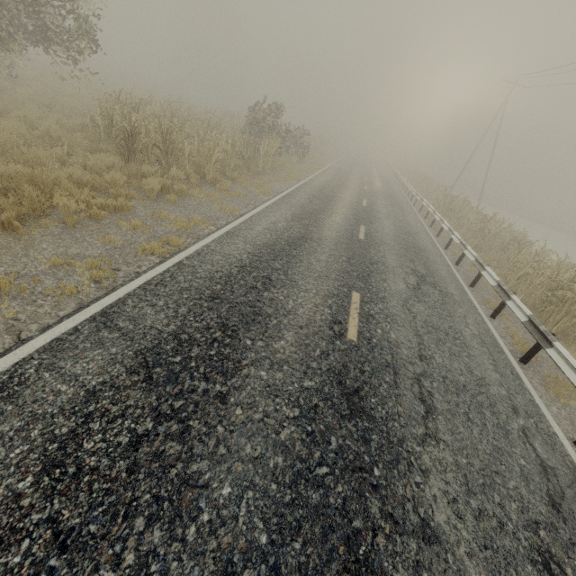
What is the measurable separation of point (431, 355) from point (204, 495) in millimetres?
4370

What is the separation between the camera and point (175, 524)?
7.35 feet

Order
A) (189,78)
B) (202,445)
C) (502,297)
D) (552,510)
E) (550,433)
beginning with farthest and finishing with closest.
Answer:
(189,78) > (502,297) > (550,433) > (552,510) > (202,445)

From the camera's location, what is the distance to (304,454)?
9.84 feet

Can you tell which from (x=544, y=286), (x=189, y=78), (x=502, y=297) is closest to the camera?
(x=502, y=297)

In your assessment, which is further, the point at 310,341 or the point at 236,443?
the point at 310,341

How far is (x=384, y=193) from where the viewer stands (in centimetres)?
2100

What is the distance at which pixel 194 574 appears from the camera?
204 cm

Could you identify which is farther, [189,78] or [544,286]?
[189,78]

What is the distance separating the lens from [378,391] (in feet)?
13.3

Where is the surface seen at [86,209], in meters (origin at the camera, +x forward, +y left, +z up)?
(6.21, 4.34, 1.70)

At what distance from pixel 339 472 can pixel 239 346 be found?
1.96 meters

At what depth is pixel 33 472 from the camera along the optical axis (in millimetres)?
2291

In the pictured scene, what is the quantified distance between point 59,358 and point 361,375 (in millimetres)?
3790

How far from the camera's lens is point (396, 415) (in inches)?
150

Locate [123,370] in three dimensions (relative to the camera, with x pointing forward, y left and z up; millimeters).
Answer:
(3264, 1861, -933)

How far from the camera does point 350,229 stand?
10.6 meters

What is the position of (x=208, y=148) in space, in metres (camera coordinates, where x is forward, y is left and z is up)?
(10.77, 2.98, 5.20)

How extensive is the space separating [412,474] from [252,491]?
5.92 ft

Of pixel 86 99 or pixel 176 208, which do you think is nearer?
pixel 176 208

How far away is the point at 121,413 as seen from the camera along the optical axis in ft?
9.35

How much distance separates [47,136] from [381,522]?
44.6ft
